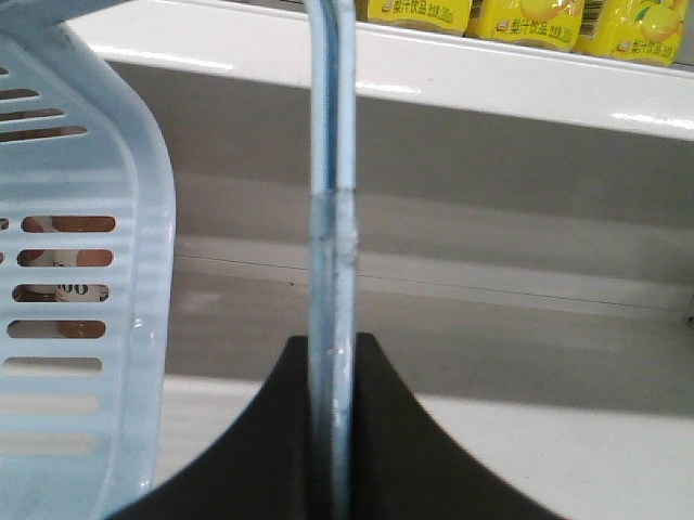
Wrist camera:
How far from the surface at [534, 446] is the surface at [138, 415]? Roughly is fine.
Just about 0.34 m.
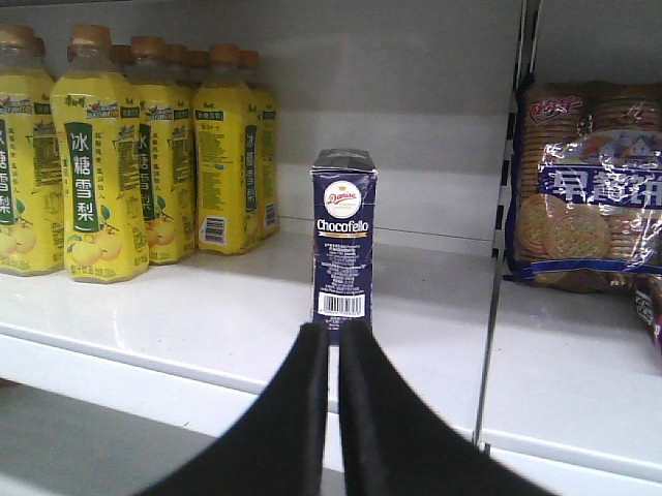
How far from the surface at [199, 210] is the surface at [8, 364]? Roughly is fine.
Just about 0.24 m.
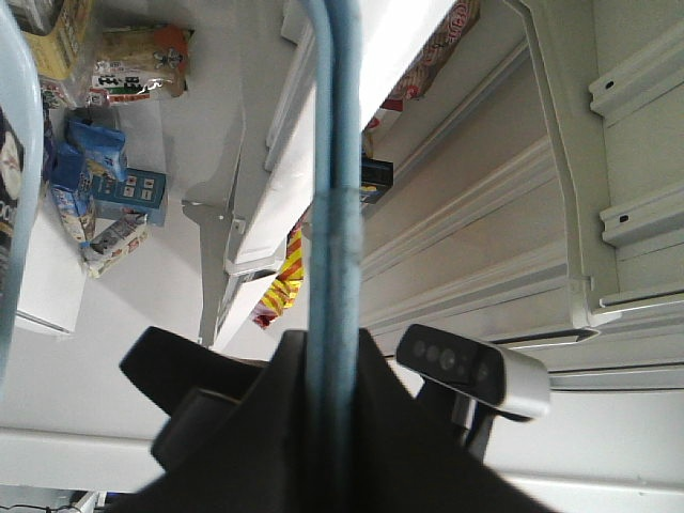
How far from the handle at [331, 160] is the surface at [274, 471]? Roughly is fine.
Just about 0.05 m.
